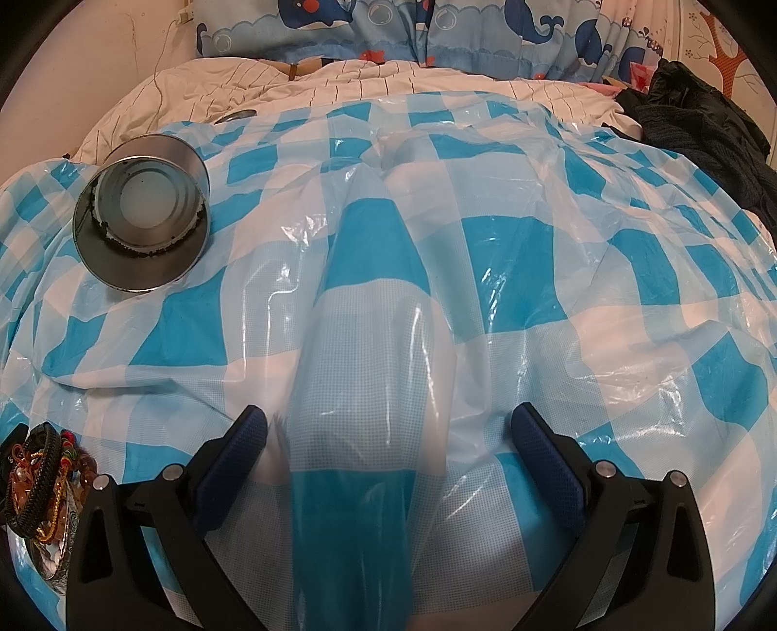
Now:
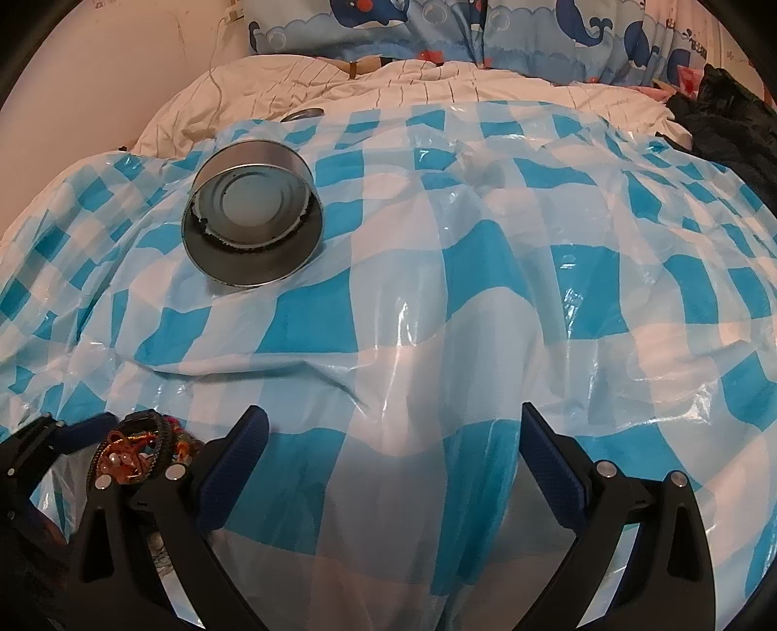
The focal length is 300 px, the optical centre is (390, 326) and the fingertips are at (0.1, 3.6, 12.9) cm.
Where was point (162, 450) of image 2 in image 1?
[46, 465]
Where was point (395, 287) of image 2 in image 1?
[266, 286]
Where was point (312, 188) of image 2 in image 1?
[201, 181]
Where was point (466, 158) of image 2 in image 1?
[382, 143]
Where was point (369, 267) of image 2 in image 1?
[243, 265]
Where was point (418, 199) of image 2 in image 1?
[310, 183]
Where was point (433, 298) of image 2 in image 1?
[311, 295]
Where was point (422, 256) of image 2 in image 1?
[302, 247]
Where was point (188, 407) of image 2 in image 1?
[83, 422]
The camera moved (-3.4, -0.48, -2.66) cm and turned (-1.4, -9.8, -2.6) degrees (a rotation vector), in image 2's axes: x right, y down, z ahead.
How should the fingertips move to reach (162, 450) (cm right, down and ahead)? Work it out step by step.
Same point in image 1: (46, 465)
Lens distortion: too large to triangulate
Depth by eye: about 10.3 cm
Right of the camera: about -10.9 cm
Down from the camera: about 6.0 cm
Offset = (right, down, depth) - fingertips = (-10.9, 6.0, 10.3) - (0.1, 3.6, 12.9) = (-11.0, 2.4, -2.6) cm
Between the fingers? no
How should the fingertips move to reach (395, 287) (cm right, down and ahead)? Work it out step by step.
Same point in image 1: (266, 286)
Lens distortion: too large to triangulate
Depth by eye: about 15.4 cm
Right of the camera = (x - centre x) * depth / focal length = (395 - 390) * 15.4 / 300 = 0.3 cm
Down from the camera = (y - centre y) * depth / focal length = (287 - 326) * 15.4 / 300 = -2.0 cm
Offset = (right, down, depth) - fingertips = (0.3, -2.0, 15.4) - (0.1, 3.6, 12.9) = (0.2, -5.6, 2.5) cm
Between the fingers? no
